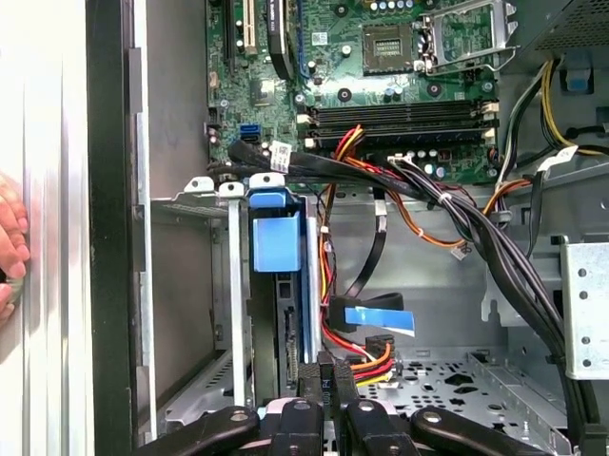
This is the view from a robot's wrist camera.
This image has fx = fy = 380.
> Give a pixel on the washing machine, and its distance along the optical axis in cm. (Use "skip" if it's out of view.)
skip
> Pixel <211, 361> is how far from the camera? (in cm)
31.2 centimeters
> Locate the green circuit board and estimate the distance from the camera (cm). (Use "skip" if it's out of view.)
<381, 57>, 31.8 centimeters
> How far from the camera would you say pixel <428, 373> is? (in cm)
29.1 centimeters
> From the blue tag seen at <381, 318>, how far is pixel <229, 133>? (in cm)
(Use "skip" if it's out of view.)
24.5 centimeters
